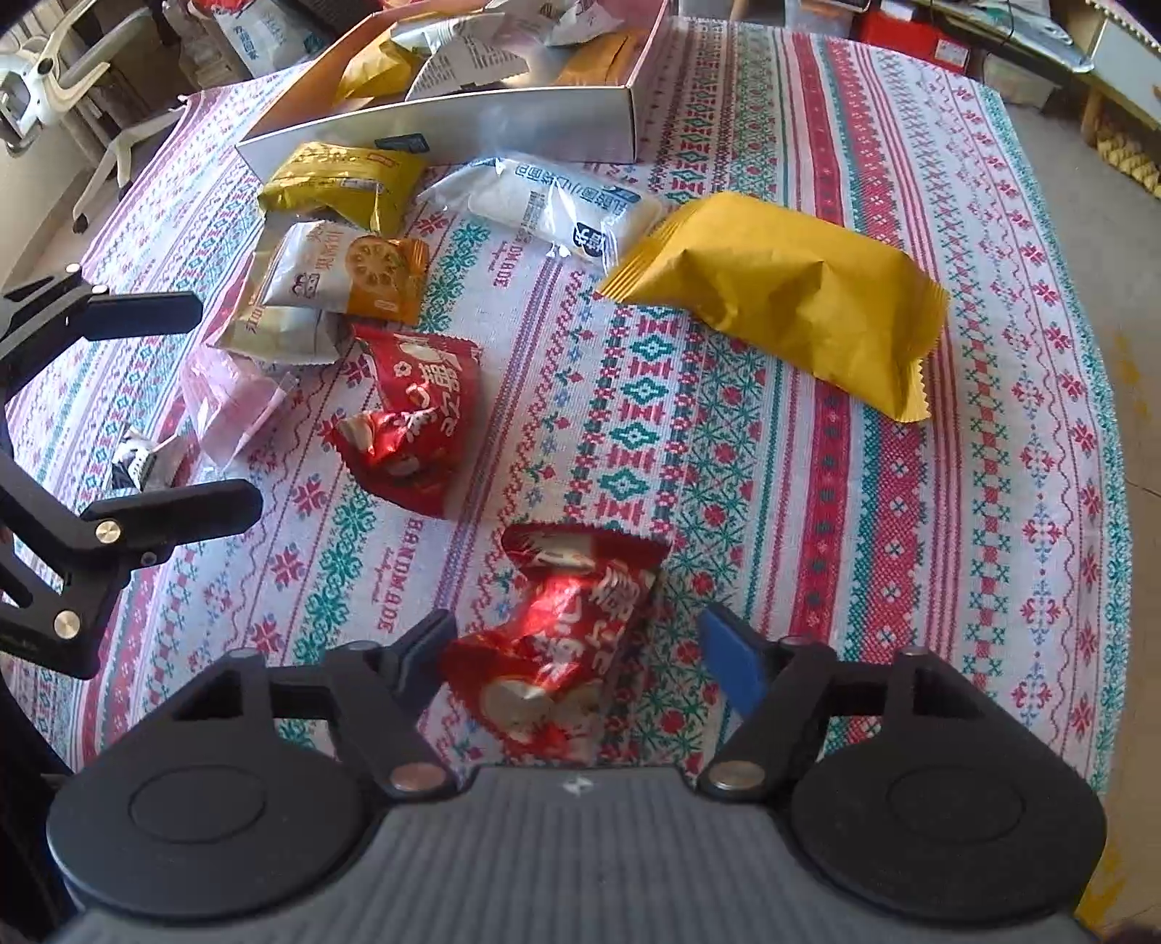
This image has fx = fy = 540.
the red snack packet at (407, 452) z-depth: 17 centimeters
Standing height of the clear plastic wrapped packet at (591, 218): 3 centimeters
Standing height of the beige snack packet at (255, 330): 3 centimeters
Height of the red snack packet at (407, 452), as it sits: 3 centimeters
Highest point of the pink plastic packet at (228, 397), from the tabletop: 3 centimeters
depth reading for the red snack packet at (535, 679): 12 centimeters
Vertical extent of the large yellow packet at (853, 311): 5 centimeters
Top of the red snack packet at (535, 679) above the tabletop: 4 centimeters
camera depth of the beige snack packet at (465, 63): 25 centimeters
